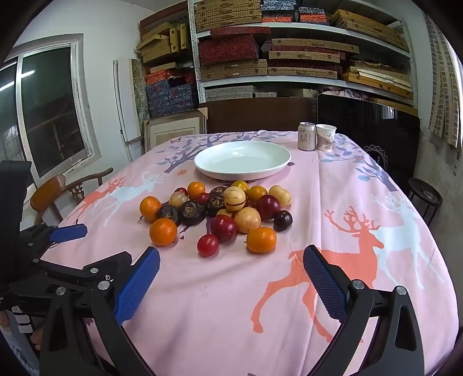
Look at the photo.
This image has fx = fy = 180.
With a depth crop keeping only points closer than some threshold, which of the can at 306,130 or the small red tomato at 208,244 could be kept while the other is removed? The small red tomato
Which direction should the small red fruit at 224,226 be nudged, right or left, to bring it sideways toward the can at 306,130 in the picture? Right
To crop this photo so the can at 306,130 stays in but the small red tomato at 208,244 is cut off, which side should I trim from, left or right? Left
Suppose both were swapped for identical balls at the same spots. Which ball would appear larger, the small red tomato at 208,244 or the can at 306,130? The small red tomato
